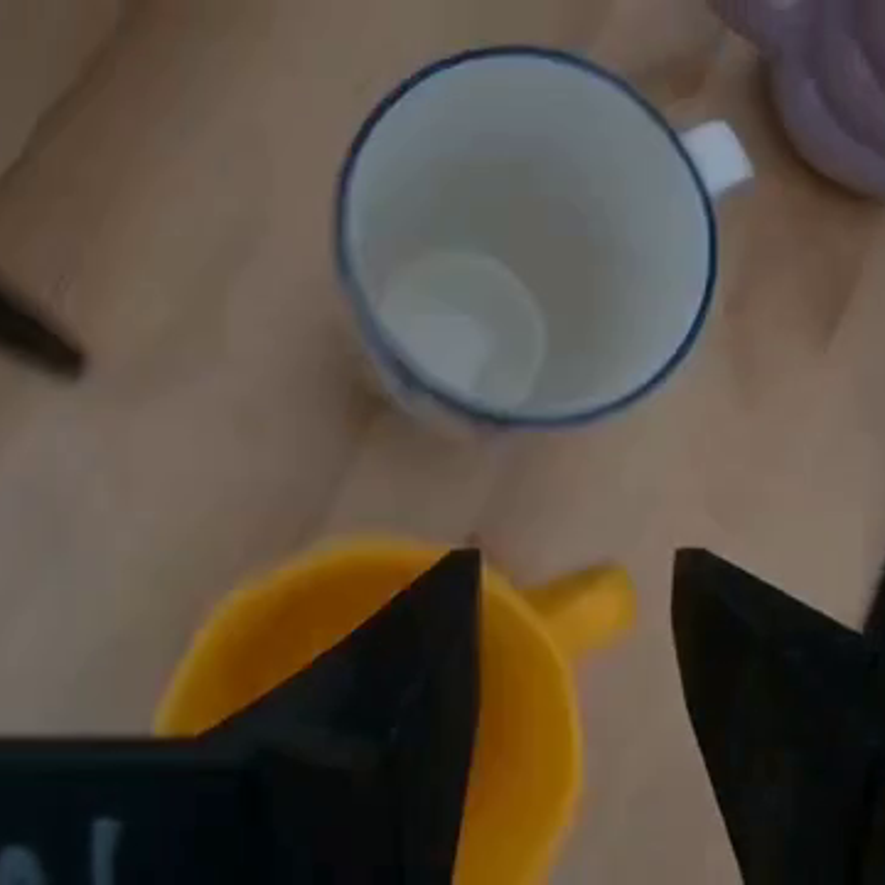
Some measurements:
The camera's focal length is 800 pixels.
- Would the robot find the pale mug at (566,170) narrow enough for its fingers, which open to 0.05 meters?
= No.
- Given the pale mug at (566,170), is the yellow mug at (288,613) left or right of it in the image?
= left
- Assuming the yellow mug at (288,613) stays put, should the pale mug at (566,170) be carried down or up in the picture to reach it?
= down
